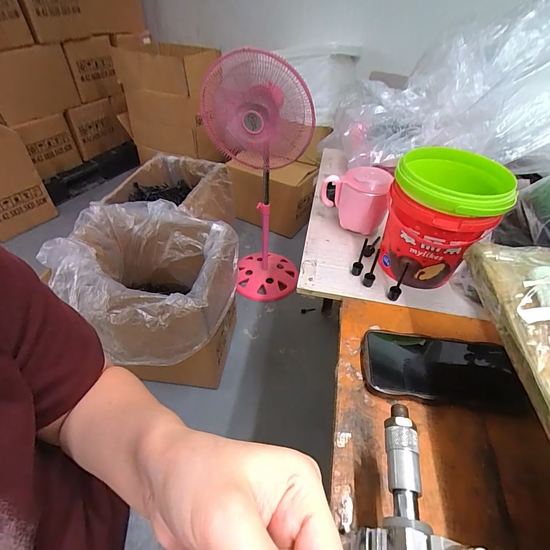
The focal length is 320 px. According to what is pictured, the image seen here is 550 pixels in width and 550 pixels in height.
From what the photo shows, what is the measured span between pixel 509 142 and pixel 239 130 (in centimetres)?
72.4

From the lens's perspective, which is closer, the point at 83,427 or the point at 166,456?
the point at 166,456

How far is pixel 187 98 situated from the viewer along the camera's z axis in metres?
1.480

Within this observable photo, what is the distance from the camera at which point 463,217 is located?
355mm

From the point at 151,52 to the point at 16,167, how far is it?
915mm

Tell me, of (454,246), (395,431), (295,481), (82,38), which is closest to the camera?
(295,481)

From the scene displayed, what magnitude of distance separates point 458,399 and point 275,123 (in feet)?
2.751

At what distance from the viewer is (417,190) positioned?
36.7cm

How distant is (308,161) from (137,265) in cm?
89.3

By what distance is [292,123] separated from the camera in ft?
3.084

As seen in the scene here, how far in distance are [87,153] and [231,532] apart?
8.070 feet

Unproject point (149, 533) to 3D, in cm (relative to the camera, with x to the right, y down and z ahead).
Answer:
(-14.0, 28.8, 35.5)

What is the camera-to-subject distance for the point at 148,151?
6.176 ft

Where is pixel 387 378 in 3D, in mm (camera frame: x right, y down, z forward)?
(121, 111, 342)

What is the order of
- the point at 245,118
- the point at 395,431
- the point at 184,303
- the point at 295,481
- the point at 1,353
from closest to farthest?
1. the point at 295,481
2. the point at 1,353
3. the point at 395,431
4. the point at 184,303
5. the point at 245,118

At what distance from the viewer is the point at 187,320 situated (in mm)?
750

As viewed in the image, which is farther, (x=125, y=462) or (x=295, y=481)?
(x=125, y=462)

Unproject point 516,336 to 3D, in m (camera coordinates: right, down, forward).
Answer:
(0.180, 0.046, 0.238)

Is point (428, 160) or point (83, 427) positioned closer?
point (83, 427)

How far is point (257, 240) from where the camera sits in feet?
5.461

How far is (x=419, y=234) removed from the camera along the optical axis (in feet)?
1.288

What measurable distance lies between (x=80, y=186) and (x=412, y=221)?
2.217 metres

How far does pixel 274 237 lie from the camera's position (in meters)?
1.717
